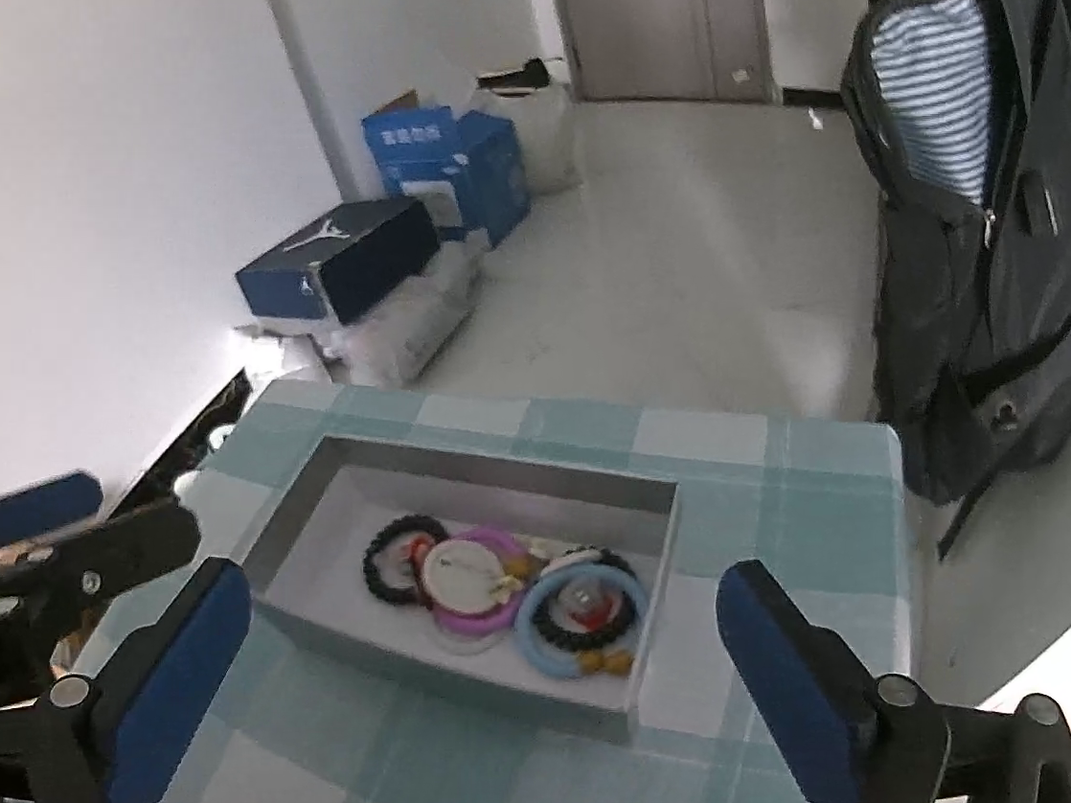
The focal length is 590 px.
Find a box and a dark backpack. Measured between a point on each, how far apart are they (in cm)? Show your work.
Box: at (351, 256), depth ≈ 103.8 cm
Dark backpack: at (957, 170), depth ≈ 25.7 cm
Gap in the image plane ≈ 54.8 cm
Depth gap = 103.8 - 25.7 = 78.1 cm
Straight-line distance = √(gap in the image plane² + depth gap²) = √(54.8² + 78.1²) = 95.4 cm
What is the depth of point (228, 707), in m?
0.257
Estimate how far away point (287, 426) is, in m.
0.411
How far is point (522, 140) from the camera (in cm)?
145.9
